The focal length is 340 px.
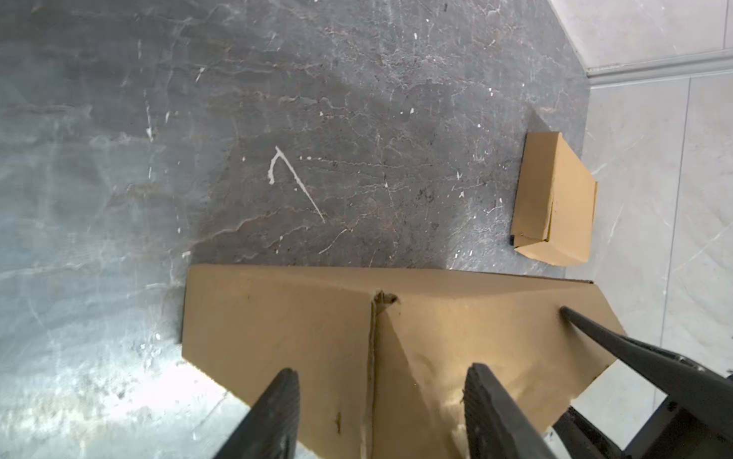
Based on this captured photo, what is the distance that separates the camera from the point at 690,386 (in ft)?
0.504

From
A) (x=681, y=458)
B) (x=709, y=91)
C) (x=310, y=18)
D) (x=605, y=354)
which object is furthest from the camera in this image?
(x=709, y=91)

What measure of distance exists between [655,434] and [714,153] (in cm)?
75.6

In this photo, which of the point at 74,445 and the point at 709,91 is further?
the point at 709,91

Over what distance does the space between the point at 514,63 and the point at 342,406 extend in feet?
1.680

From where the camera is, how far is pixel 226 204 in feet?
0.734

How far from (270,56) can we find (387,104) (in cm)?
11.8

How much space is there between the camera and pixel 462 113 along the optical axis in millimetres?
395

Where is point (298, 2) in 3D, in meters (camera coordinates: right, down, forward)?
(-0.049, -0.154, 0.233)

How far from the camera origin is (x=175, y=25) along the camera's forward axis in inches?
7.37

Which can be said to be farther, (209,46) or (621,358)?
(209,46)

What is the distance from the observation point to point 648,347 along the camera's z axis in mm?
190

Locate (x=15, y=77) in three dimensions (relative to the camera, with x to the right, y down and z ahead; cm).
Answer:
(-15.6, -6.4, 15.2)

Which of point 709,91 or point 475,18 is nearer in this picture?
point 475,18

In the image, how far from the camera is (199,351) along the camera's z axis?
7.75 inches

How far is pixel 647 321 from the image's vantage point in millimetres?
710

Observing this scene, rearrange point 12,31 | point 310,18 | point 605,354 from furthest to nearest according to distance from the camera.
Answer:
point 310,18 > point 605,354 > point 12,31

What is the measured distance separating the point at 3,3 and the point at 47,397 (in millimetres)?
171

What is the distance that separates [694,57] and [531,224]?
560 mm

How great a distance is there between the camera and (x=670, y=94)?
0.687m

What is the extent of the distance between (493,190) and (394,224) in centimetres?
21.1

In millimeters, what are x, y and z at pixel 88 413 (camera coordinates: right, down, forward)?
(-146, 89, 195)

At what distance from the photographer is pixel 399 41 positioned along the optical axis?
0.306m
